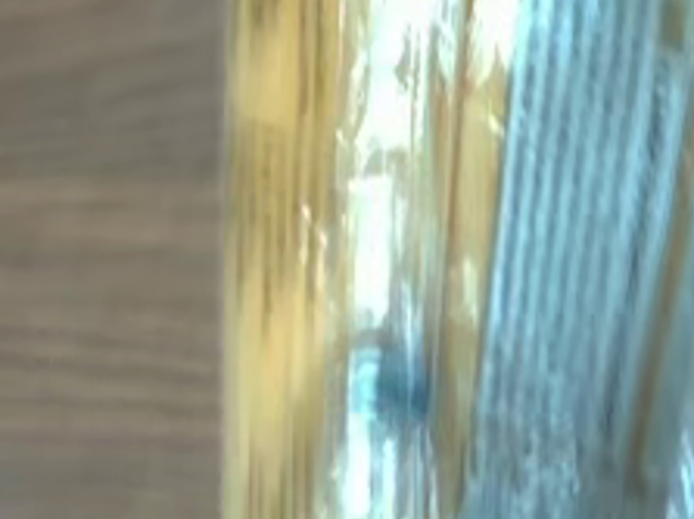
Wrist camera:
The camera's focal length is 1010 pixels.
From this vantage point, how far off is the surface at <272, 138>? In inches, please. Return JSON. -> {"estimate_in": 6.4}
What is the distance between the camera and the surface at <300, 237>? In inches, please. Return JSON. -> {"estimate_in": 6.5}
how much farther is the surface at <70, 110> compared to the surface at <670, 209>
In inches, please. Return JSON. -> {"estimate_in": 1.2}
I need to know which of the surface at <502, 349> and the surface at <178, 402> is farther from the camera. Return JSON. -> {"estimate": "surface at <178, 402>"}
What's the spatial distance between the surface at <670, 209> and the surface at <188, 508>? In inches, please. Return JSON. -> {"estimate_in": 4.2}
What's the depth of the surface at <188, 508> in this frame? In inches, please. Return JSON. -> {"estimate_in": 7.6}
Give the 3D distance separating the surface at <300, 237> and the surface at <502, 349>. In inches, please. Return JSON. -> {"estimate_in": 1.5}
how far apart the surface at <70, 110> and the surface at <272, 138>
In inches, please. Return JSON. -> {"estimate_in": 1.5}
